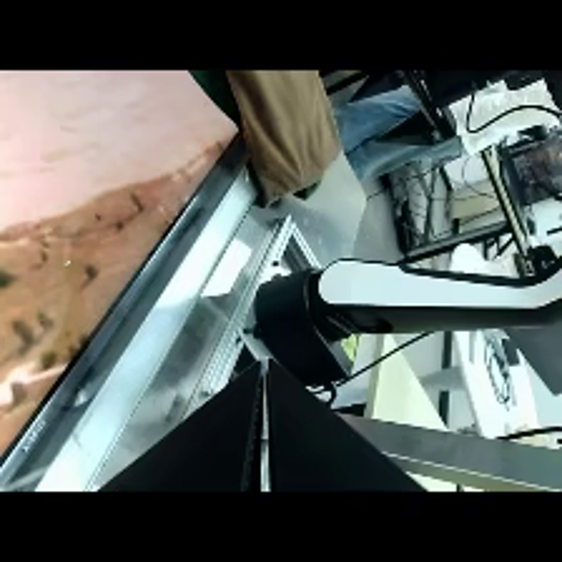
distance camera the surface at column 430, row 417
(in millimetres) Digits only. 1058
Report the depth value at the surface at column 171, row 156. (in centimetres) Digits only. 69.7
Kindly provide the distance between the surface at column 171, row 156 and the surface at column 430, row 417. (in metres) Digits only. 0.659
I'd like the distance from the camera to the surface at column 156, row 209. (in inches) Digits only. 25.7
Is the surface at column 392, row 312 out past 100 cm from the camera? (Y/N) N
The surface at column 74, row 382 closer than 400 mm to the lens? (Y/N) N
